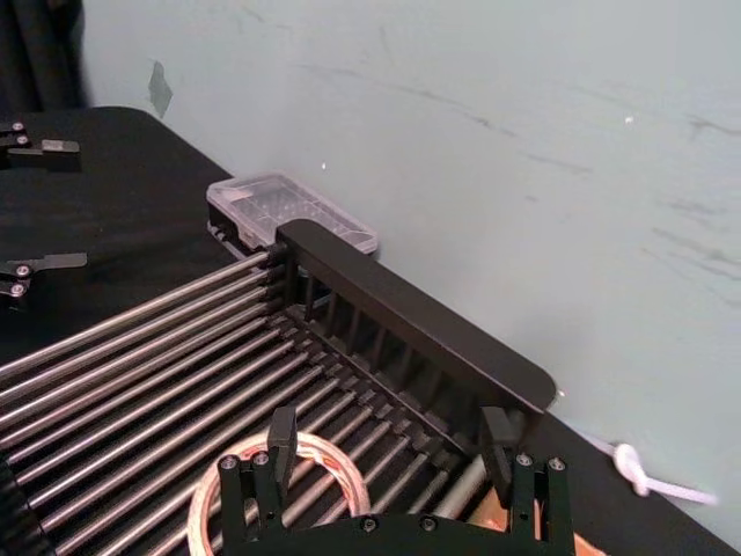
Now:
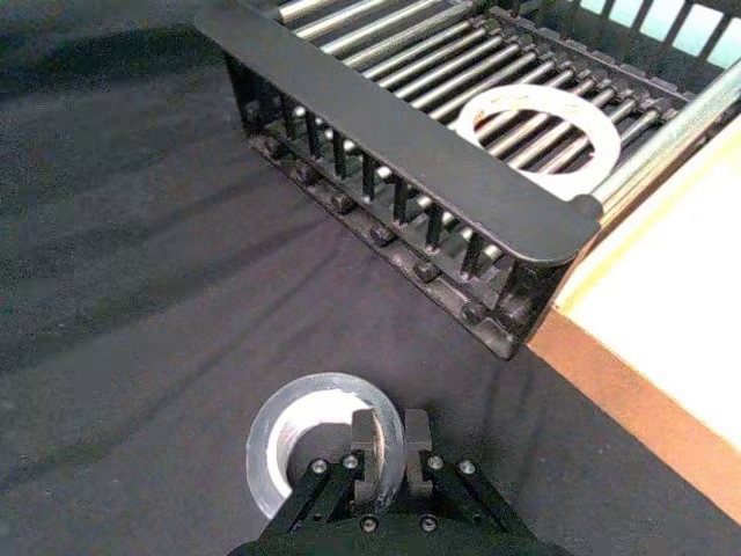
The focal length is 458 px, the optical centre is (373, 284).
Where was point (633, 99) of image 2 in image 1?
[409, 434]
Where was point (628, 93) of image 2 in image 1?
[404, 426]
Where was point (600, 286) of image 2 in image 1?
out of view
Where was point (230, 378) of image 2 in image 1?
out of view
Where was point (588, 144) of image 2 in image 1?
[349, 508]
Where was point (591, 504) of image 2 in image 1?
out of view
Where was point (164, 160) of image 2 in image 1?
out of view
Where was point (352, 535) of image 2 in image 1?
on the gripper
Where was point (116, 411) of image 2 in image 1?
out of view
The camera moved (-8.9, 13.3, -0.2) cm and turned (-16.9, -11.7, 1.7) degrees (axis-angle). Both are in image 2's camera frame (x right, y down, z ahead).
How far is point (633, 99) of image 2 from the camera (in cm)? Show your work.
In image 1: (409, 434)
Lens distortion: small
With the camera's turn undone = (409, 434) rotated by (16.9, 11.7, -1.7) degrees = (505, 294)
Disparity in y = 294 - 99 = 195 px
Pixels from centre = 294 - 284 = 10 px
Depth = (focal length × move down - pixels from centre × move ahead) / disparity = (458 × 13.3 - 10 × (-0.2)) / 195 = (6091.4 - (-2)) / 195 = 6093.4 / 195 = 31.2 cm
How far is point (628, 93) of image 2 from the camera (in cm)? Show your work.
In image 1: (404, 426)
Lens distortion: small
With the camera's turn undone = (404, 426) rotated by (16.9, 11.7, -1.7) degrees = (500, 286)
Disparity in y = 286 - 93 = 193 px
Pixels from centre = 286 - 284 = 2 px
Depth = (focal length × move down - pixels from centre × move ahead) / disparity = (458 × 13.3 - 2 × (-0.2)) / 193 = (6091.4 - (-0.4)) / 193 = 6091.8 / 193 = 31.6 cm
